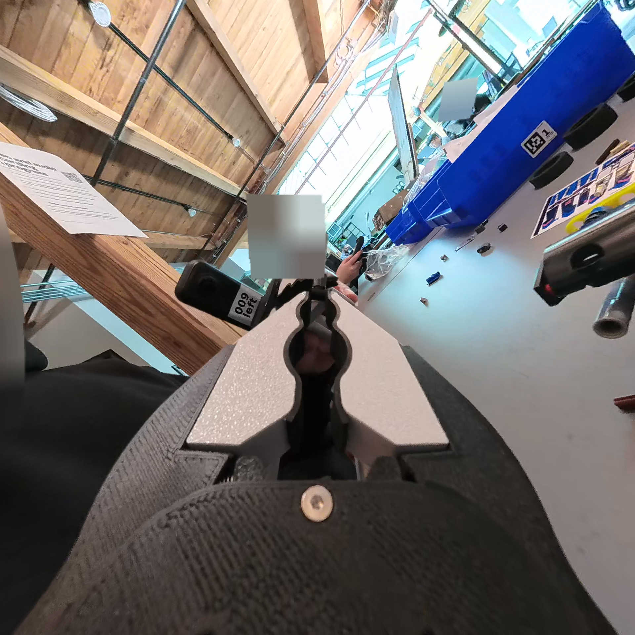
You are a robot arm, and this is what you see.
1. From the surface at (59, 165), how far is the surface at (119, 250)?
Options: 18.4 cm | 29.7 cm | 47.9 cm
47.9 cm
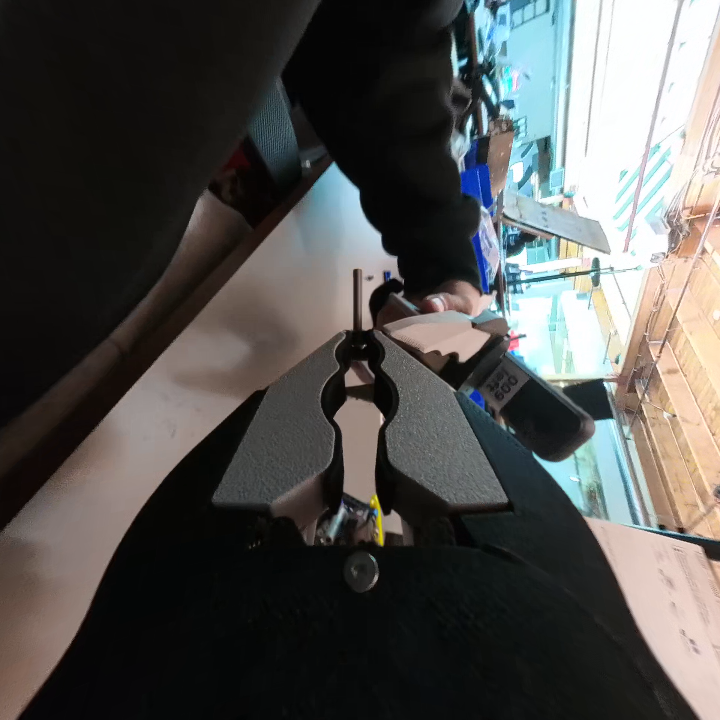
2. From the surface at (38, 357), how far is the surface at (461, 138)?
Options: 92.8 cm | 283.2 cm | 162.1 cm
92.8 cm
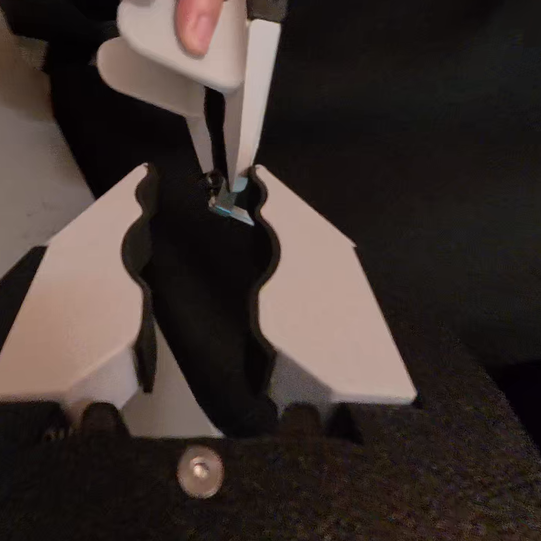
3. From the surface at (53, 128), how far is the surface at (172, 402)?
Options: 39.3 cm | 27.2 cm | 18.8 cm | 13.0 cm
18.8 cm
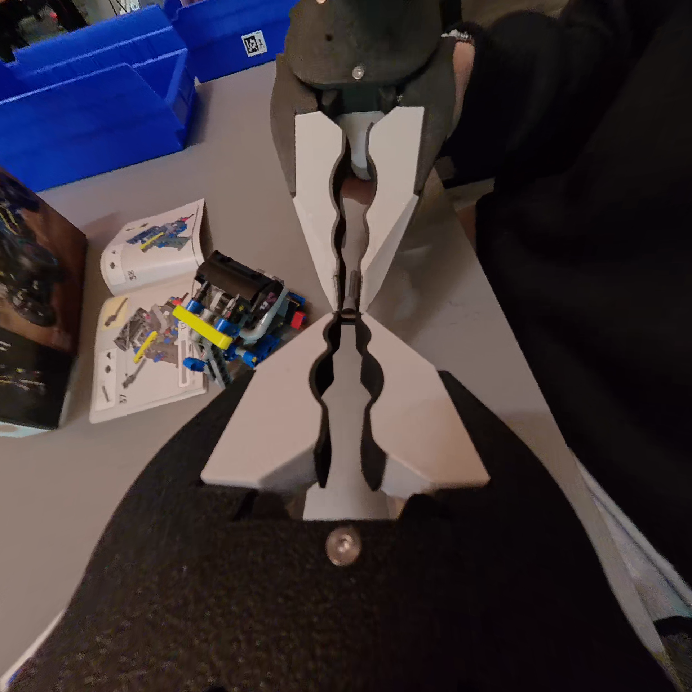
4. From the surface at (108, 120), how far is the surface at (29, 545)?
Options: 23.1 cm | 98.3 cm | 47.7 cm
47.7 cm
